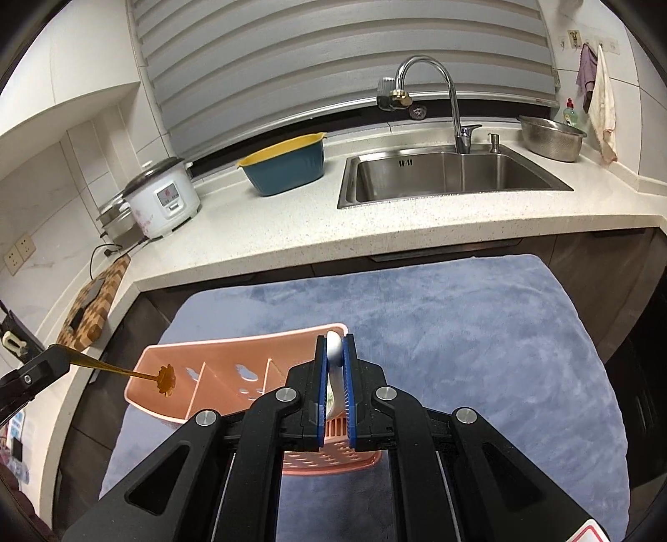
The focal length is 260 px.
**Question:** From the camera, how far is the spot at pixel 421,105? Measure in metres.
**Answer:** 0.755 metres

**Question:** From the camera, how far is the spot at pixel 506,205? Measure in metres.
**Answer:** 0.386 metres

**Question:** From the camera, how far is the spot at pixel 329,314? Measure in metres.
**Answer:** 0.368 metres

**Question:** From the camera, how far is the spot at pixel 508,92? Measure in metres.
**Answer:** 0.615 metres

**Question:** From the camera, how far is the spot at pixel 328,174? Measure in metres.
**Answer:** 0.710 metres

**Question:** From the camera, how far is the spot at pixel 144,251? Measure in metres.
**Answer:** 0.687 metres

